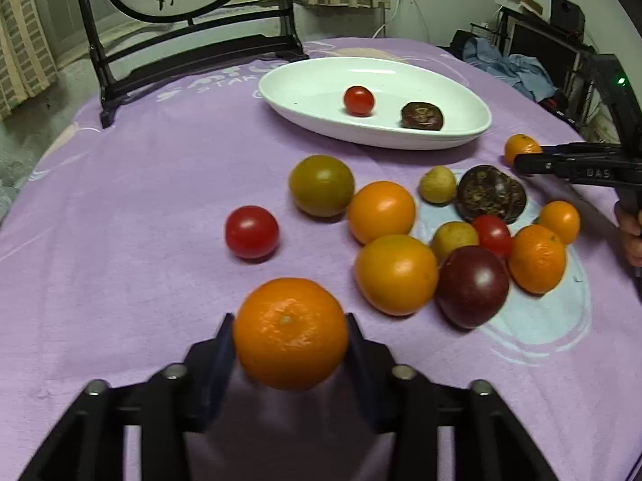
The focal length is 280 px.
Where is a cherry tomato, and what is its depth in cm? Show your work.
Pixel: (252, 228)
Edges: (225, 232), (279, 232)
Size in the image = 279 - 225 = 54 px
Actual size: about 2.8 cm
Depth = focal length * actual size / size in the image = 280 * 2.8 / 54 = 14.5 cm
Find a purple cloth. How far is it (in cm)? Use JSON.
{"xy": [109, 268], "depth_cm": 15.2}
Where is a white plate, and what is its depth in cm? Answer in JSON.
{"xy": [306, 90], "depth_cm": 29.1}
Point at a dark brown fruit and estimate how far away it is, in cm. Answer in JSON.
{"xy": [473, 282], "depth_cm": 9.7}
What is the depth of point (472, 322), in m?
0.101
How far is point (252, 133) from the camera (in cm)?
24.2
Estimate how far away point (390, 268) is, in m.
0.109
